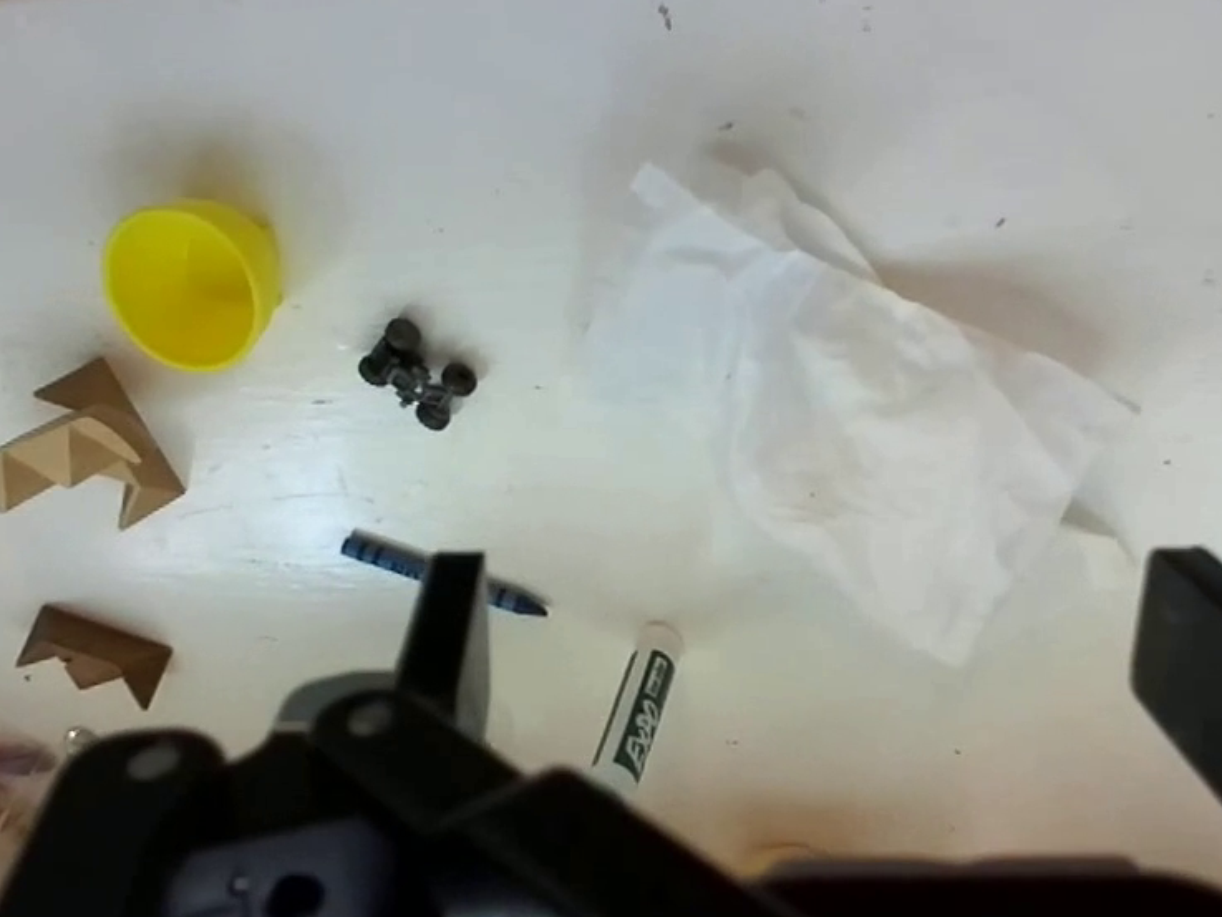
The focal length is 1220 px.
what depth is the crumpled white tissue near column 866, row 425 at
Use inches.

Roughly 16.6 inches from the viewpoint.

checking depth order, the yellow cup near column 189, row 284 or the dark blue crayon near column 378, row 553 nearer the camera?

The yellow cup is closer to the camera.

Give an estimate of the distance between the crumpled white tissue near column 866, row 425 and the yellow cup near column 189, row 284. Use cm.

Close to 24.2 centimetres.

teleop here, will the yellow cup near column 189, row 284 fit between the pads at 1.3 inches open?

no

